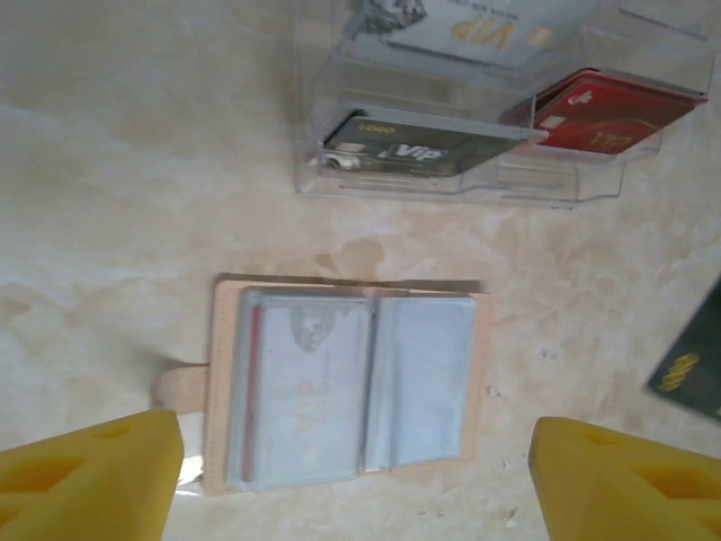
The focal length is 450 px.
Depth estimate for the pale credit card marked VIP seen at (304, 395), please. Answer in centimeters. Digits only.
22.0
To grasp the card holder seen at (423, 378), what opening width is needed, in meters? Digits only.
0.106
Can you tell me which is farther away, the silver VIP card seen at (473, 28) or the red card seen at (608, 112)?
red card
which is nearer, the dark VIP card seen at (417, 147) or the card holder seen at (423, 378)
dark VIP card
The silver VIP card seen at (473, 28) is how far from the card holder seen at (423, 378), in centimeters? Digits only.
17.2
